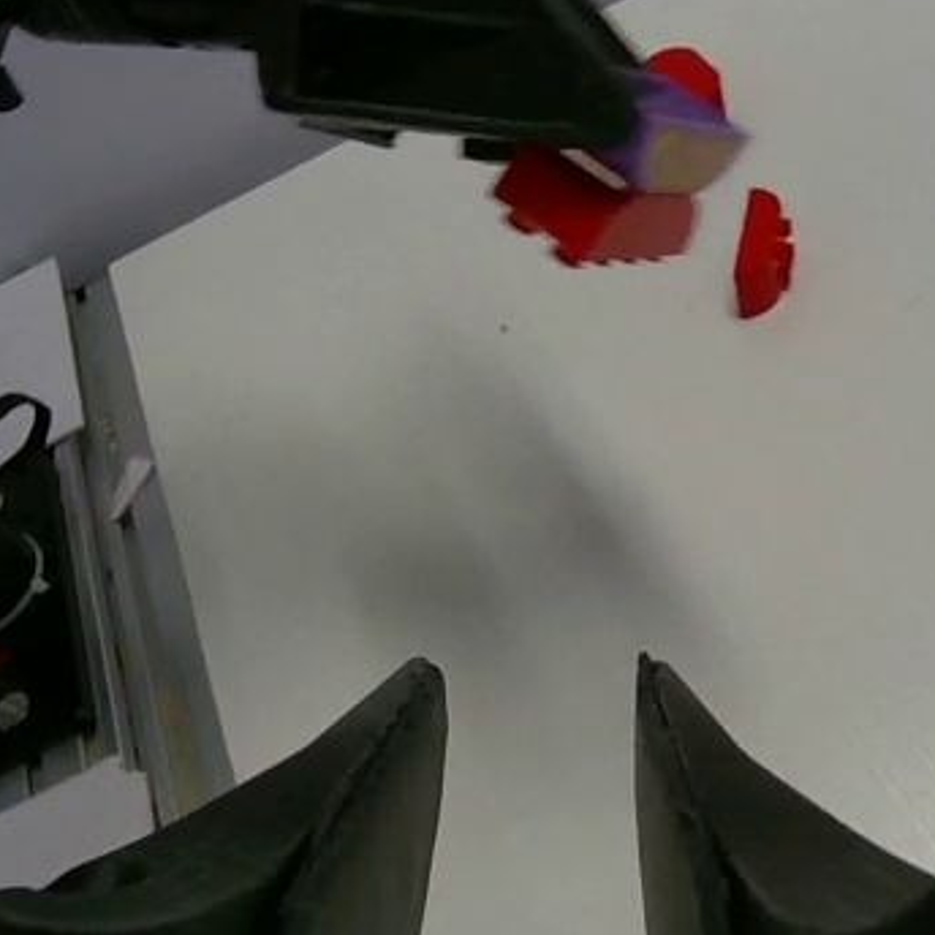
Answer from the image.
<question>Would nudging the red lego located at (765, 240) a little to the left in the camera's view make the gap between the red lego located at (765, 240) and the gripper larger or smaller?</question>
<answer>smaller</answer>
<question>In a camera frame with z pointing forward, is the z-offset from the purple lego located at (680, 150) to the red lego located at (765, 240) negative or positive?</question>
<answer>positive</answer>
<question>Pulled directly away from the camera, would the purple lego located at (680, 150) lead the way ahead of the red lego located at (765, 240)?</question>
<answer>no</answer>
<question>Poking the red lego located at (765, 240) so it moves toward the image's vertical centre line: right or left side?</question>
<answer>right</answer>
